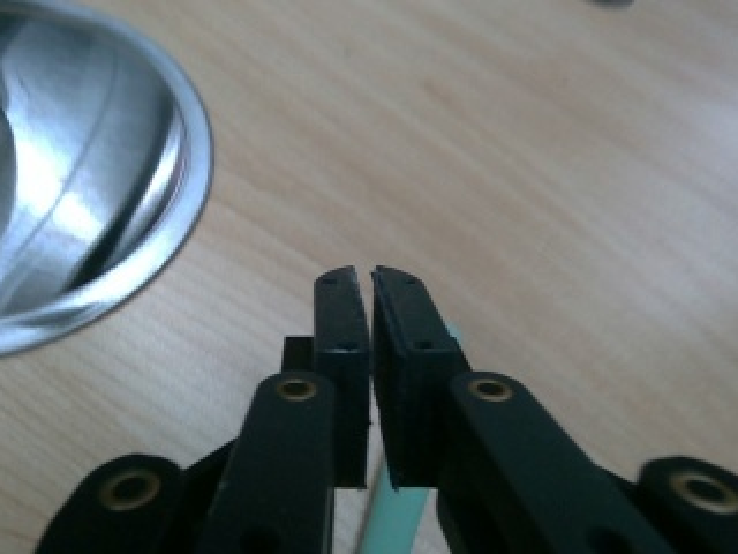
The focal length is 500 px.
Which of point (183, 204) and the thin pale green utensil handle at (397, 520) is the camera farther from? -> point (183, 204)
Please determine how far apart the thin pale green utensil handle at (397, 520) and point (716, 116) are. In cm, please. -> 25.7
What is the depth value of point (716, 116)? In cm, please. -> 26.7
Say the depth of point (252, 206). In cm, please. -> 17.1
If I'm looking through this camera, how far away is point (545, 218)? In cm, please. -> 20.5
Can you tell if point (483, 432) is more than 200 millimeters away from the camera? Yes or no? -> No
